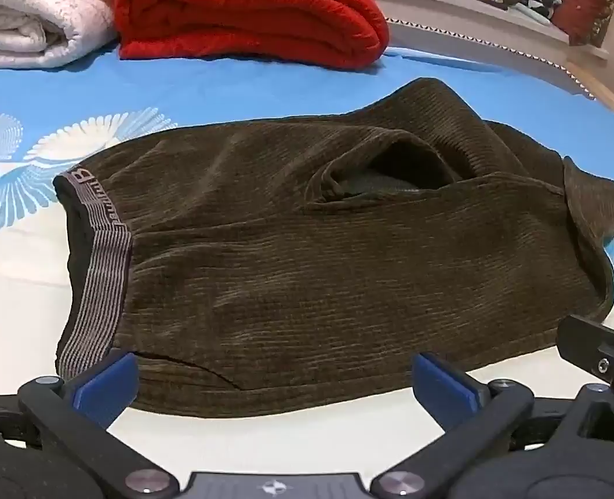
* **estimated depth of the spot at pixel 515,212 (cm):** 55
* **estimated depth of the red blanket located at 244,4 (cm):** 76
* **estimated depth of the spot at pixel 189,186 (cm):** 51
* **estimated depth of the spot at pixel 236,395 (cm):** 33
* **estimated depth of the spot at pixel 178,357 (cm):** 34
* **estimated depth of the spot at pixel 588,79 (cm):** 119
